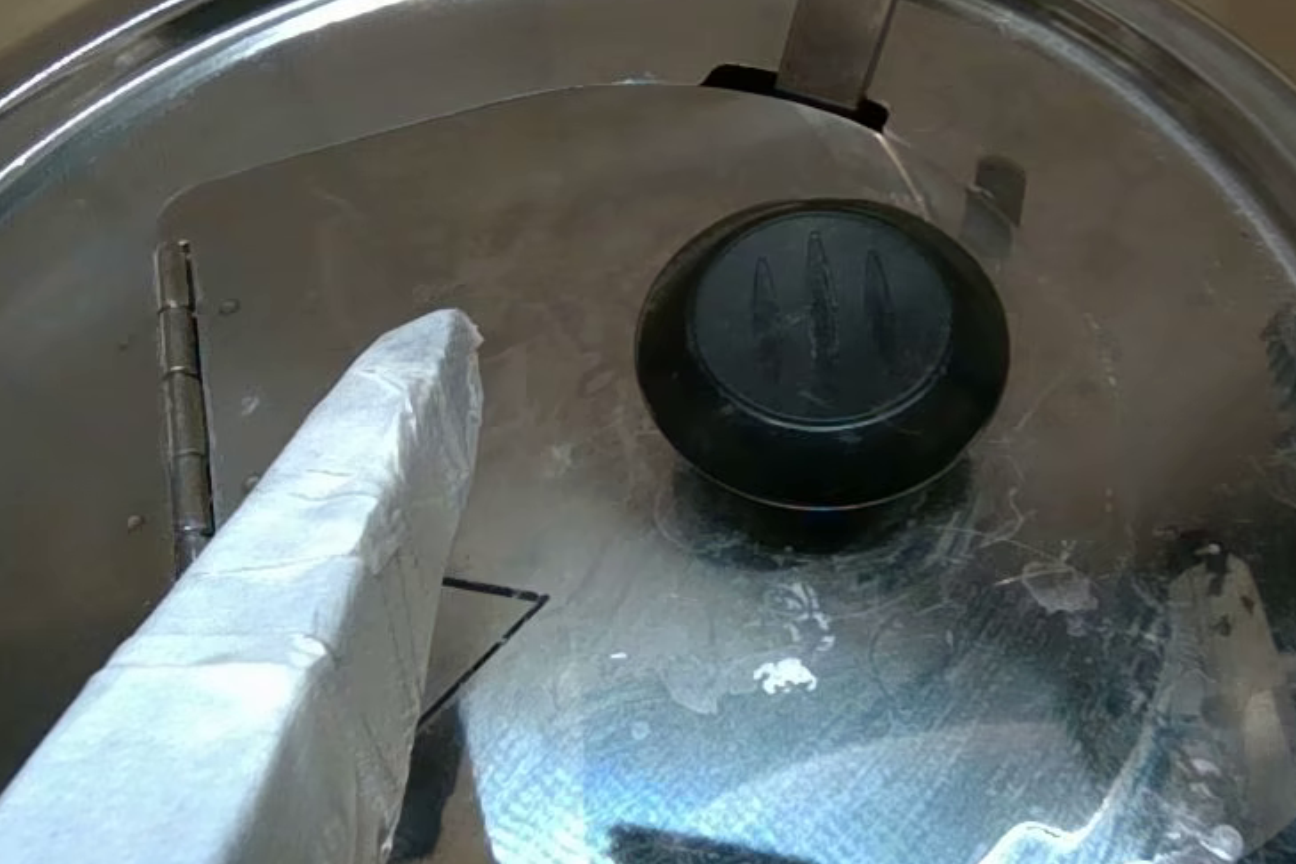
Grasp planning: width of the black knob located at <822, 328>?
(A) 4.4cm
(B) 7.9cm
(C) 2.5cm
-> A
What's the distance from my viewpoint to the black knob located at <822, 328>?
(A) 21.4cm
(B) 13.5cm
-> B
